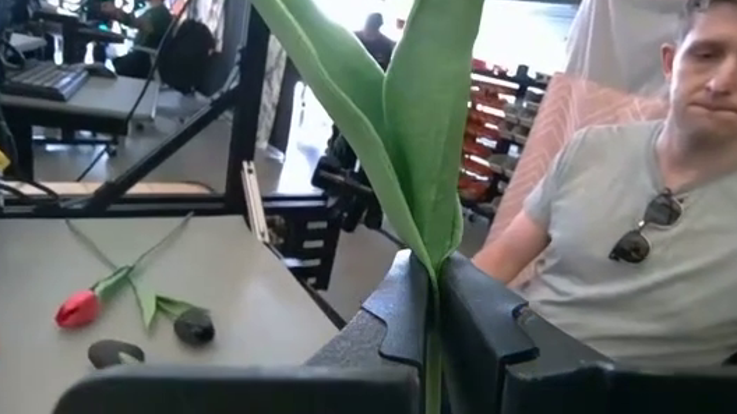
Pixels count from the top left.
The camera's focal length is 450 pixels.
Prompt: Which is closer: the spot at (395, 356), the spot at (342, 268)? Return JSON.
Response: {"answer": "spot at (395, 356)"}

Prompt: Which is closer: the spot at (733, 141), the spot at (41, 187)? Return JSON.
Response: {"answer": "spot at (733, 141)"}

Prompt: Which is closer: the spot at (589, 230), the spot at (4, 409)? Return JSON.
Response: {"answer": "spot at (4, 409)"}

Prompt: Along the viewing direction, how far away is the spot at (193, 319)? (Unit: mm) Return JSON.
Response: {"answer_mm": 491}

